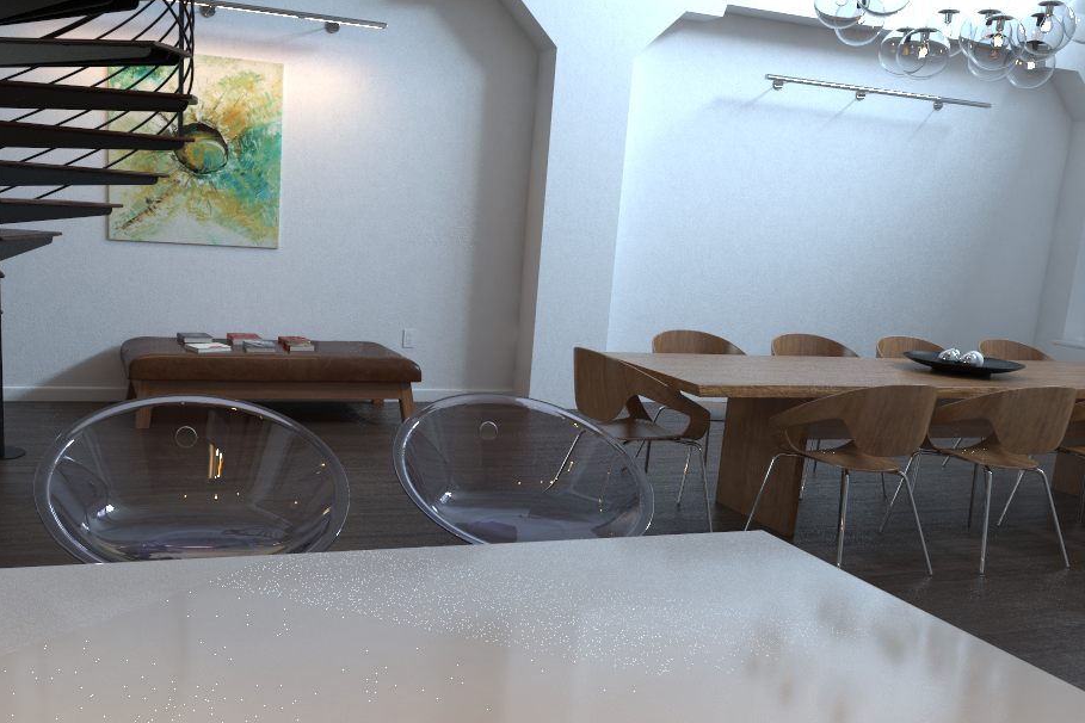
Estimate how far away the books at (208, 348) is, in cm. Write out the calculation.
Opposite edges: (186, 348), (230, 346)
Actual span ~ 27.5 cm
Apparent span = sqrt((230 - 186)**2 + (348 - 346)**2) = 44 px
Focal length ~ 1060 px
Depth = focal length * actual span / apparent span = 1060 * 27.5 / 44 = 662.5 cm
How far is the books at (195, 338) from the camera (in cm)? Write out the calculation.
Opposite edges: (176, 337), (213, 337)
Actual span ~ 24.5 cm
Apparent span = 213 - 176 = 37 px
Depth = focal length * actual span / apparent span = 1060 * 24.5 / 37 = 701.9 cm
